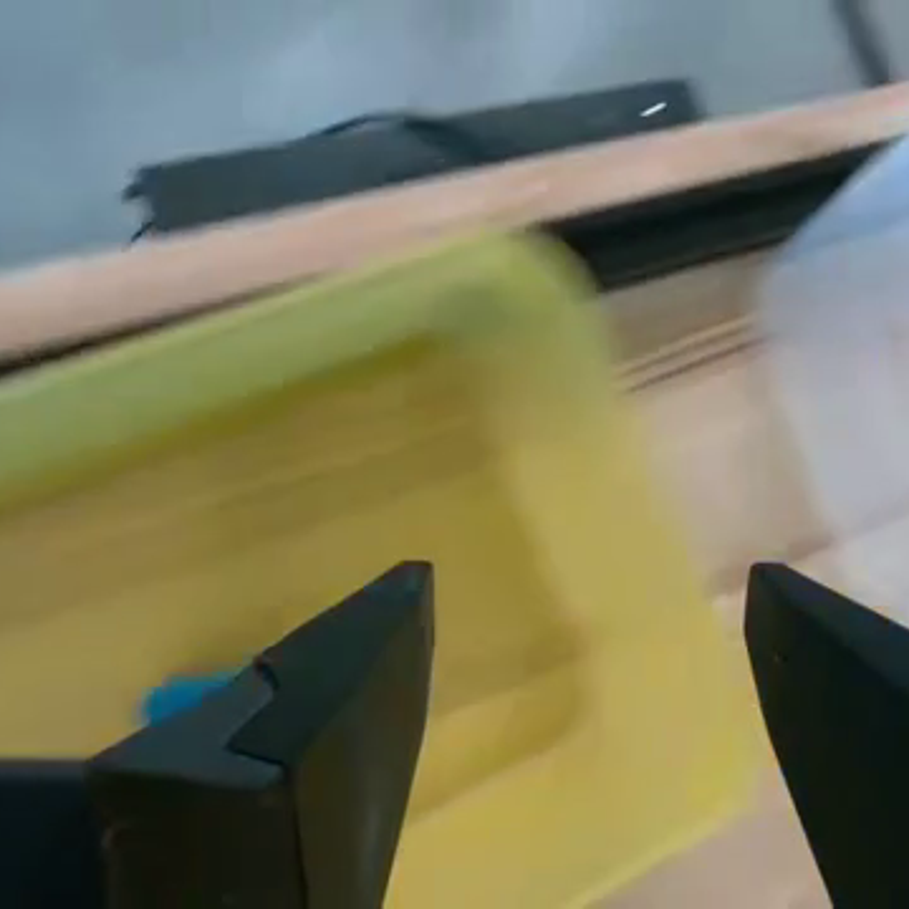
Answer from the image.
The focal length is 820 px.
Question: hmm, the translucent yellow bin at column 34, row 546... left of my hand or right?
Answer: Left

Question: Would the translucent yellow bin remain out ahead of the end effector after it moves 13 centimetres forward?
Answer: No

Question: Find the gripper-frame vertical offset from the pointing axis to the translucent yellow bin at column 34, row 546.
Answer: Down 2.8 centimetres

